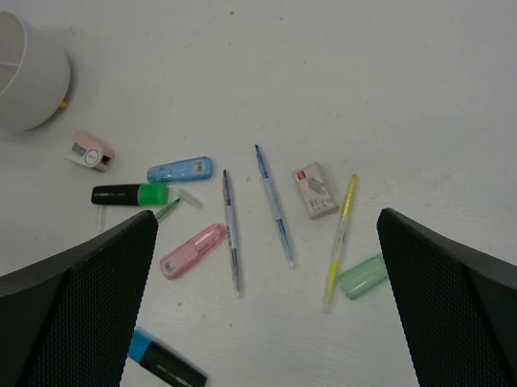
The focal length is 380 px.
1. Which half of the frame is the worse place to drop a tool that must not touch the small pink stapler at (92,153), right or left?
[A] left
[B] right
A
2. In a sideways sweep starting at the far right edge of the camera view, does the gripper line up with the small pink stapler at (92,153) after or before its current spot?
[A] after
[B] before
A
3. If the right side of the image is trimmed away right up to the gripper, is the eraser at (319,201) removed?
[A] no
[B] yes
B
